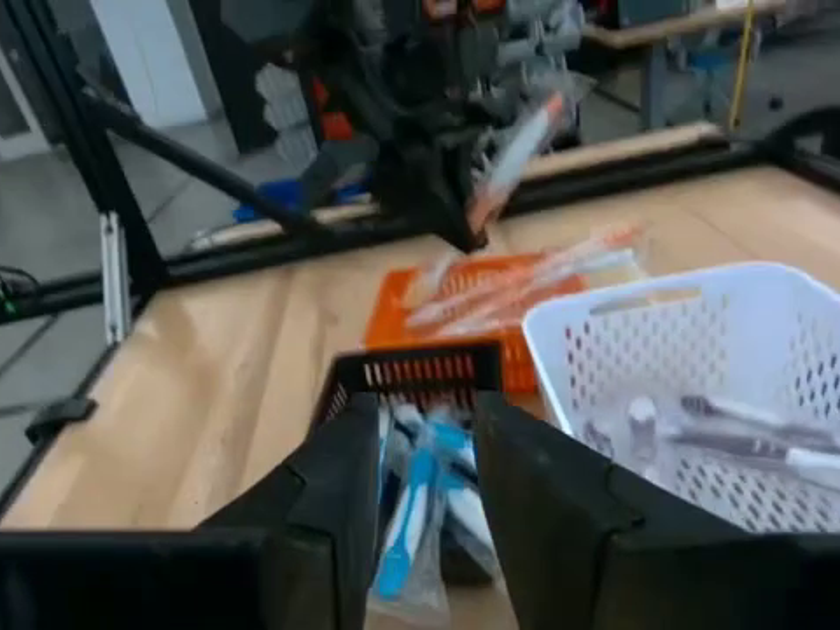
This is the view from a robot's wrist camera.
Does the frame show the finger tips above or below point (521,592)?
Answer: The finger tips appear above point (521,592) in the frame.
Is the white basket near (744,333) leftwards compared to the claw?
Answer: No
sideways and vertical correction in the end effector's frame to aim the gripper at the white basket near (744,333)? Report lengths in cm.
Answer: The gripper should go 20.5 centimetres right and 6.6 centimetres down.
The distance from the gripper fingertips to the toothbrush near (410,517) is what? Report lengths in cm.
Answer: Distance is 16.3 centimetres.
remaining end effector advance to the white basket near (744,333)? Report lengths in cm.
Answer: 20.3 centimetres from the fingertips.
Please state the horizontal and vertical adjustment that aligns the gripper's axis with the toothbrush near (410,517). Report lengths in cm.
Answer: The alignment correction needed for the toothbrush near (410,517) in the end effector's frame is 0.8 centimetres right and 11.9 centimetres down.
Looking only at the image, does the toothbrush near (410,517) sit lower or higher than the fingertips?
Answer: In the image, the toothbrush near (410,517) appears lower than the fingertips.
